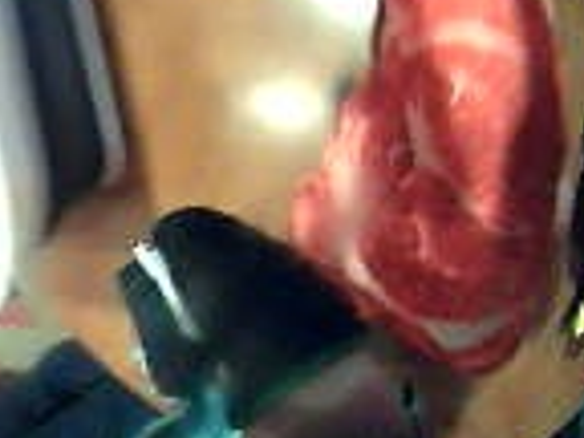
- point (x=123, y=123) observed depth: 180 mm.
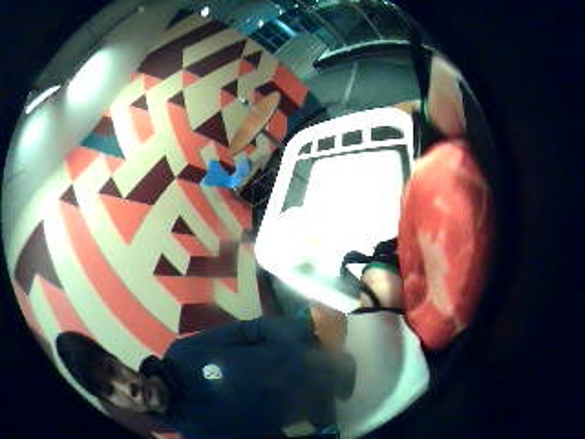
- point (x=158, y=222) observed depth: 1328 mm.
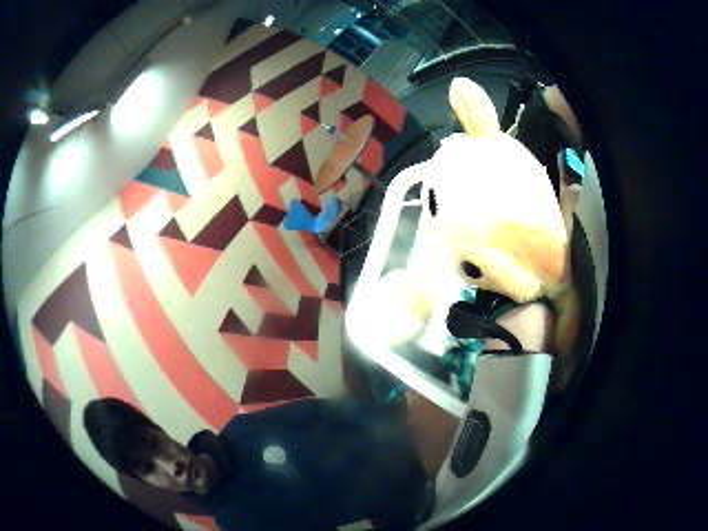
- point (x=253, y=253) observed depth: 1812 mm.
